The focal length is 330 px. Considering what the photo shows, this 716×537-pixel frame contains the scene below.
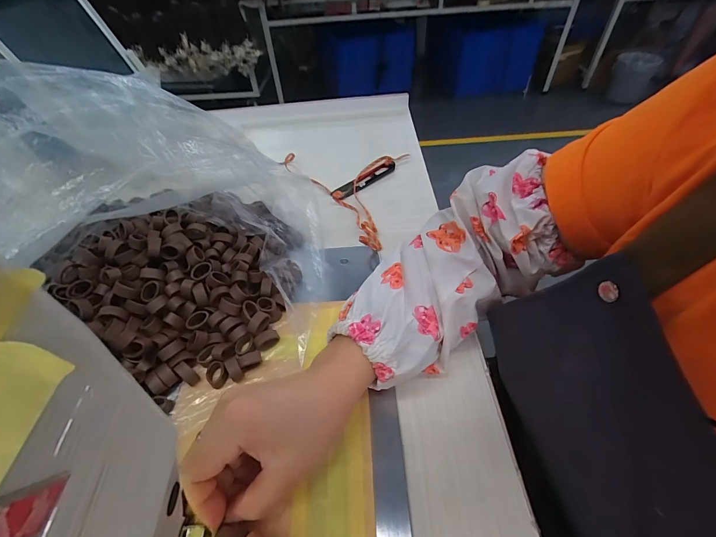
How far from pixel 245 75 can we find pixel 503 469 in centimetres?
265.6

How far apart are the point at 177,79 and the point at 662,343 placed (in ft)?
9.53

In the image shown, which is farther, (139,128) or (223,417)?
(139,128)

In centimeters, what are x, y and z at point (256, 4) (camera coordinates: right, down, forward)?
(-60.1, -156.7, 197.5)

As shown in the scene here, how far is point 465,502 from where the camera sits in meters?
0.22

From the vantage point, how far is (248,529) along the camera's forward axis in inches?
7.78

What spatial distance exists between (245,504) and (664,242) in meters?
0.28

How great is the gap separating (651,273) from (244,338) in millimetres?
290

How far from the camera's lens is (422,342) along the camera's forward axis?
0.24 metres

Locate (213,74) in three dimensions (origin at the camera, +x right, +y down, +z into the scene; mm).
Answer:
(-951, -1280, 2192)

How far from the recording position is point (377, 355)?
22.9cm

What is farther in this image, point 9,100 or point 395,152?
point 395,152

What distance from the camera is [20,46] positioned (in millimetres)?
386

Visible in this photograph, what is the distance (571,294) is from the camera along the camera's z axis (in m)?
0.21

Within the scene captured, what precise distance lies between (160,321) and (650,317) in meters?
0.35

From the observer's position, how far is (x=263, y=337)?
0.949 feet

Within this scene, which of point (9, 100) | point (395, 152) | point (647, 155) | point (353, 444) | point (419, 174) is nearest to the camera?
point (647, 155)

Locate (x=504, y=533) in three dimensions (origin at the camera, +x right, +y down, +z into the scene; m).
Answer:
(0.092, 0.166, 0.208)

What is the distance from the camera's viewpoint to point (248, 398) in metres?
0.20

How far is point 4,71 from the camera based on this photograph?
273 millimetres

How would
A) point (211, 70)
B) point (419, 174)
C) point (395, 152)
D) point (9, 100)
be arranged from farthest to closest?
1. point (211, 70)
2. point (395, 152)
3. point (419, 174)
4. point (9, 100)

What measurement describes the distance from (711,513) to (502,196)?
0.20 m

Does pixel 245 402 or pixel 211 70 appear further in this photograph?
pixel 211 70
